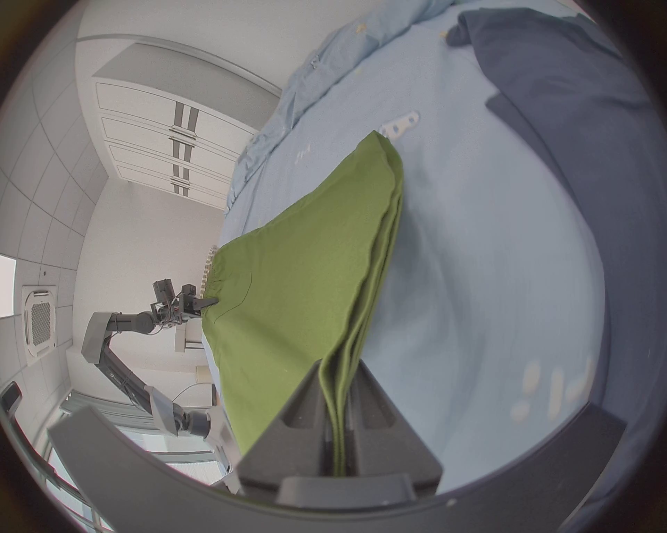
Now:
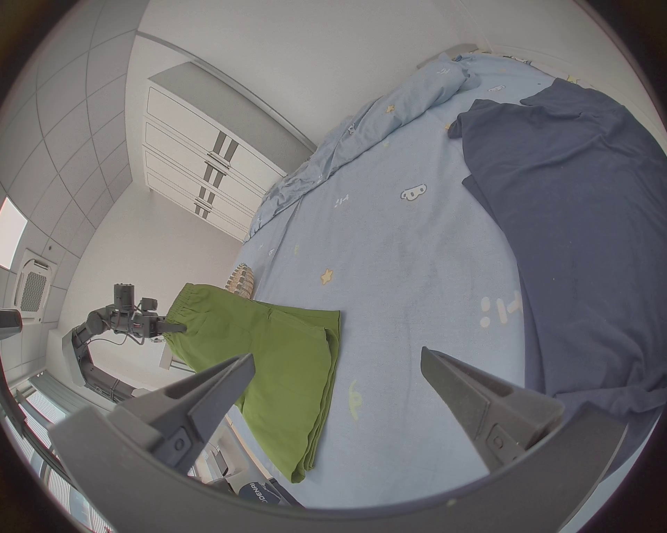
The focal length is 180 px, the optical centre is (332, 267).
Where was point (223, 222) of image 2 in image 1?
[204, 195]
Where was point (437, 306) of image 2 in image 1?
[435, 361]
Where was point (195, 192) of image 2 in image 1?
[169, 172]
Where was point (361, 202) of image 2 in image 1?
[325, 151]
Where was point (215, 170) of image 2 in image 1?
[182, 144]
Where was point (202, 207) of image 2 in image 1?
[180, 185]
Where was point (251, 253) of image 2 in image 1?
[229, 229]
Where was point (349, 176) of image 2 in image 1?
[314, 120]
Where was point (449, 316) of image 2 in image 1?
[454, 386]
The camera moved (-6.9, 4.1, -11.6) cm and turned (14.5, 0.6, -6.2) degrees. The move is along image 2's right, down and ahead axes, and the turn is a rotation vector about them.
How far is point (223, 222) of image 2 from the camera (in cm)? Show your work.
Match in image 1: (204, 195)
Lens distortion: too large to triangulate
Depth ≈ 216.4 cm
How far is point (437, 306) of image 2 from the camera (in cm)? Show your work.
Match in image 1: (435, 361)
Lens distortion: too large to triangulate
Depth ≈ 19.3 cm
